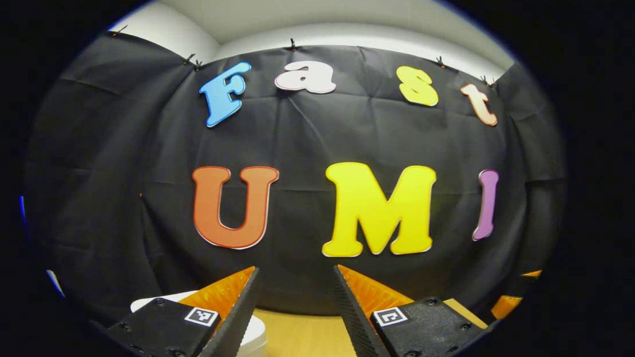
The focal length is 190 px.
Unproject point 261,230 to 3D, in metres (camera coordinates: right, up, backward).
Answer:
(-0.156, -0.167, -0.479)

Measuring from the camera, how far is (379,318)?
6.0 cm

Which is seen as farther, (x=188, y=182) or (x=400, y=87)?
(x=400, y=87)

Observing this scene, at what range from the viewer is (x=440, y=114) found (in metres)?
0.569

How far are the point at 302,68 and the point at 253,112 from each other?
31.2cm

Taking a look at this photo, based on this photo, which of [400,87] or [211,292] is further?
[400,87]

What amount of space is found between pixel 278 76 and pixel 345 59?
32.5cm

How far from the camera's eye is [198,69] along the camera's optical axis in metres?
0.641

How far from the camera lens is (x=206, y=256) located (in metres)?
0.451

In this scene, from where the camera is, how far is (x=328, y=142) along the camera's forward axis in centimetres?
53.6

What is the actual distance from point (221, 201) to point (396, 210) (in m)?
0.512

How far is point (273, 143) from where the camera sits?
1.795ft

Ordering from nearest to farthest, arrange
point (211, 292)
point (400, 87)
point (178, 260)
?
point (211, 292), point (178, 260), point (400, 87)

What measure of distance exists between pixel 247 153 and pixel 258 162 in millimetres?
55

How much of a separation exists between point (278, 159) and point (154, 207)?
1.702ft

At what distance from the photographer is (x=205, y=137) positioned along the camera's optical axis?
0.551 metres

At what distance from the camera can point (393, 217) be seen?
471 mm

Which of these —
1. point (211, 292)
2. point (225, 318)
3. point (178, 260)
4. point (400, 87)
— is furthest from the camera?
point (400, 87)

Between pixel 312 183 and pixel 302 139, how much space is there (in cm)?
15.8

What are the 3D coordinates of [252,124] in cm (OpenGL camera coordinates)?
(-21.3, 21.1, -56.5)

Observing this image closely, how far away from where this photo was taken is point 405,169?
1.674ft

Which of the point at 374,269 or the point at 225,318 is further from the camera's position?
the point at 374,269

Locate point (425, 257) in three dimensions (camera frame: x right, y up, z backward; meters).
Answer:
(0.331, -0.255, -0.428)
